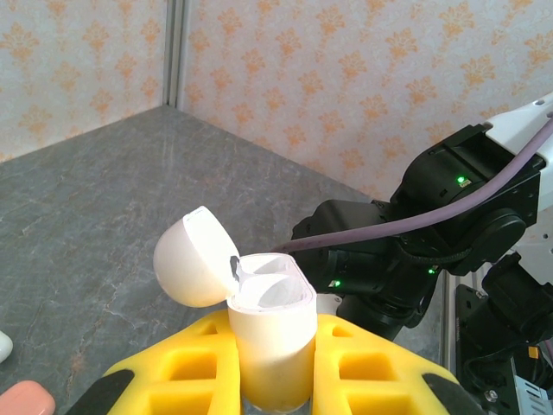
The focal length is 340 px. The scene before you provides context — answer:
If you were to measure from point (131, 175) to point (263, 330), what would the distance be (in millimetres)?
572

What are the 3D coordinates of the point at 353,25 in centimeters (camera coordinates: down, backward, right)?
(-34.5, -63.7, 15.4)

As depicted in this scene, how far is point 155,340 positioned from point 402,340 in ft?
1.020

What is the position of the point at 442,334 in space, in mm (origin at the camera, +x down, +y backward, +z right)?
(177, -474, 240)

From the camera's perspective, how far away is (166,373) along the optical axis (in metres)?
0.065

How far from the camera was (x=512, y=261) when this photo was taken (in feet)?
1.313

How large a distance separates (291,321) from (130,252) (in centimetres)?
43.1

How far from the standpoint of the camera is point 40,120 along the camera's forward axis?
58.9 cm

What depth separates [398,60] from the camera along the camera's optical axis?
0.633 meters

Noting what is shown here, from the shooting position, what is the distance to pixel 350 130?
733 mm

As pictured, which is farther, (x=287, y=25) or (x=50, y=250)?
(x=287, y=25)

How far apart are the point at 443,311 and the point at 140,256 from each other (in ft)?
1.475

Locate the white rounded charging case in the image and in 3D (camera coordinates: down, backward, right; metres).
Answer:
(268,303), at (0.021, -0.077, -0.001)

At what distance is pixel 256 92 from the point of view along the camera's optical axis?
783 millimetres

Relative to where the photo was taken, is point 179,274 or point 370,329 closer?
point 179,274

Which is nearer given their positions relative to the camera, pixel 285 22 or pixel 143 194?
pixel 143 194

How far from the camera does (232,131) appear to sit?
860 mm

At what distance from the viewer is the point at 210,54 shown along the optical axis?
0.785m
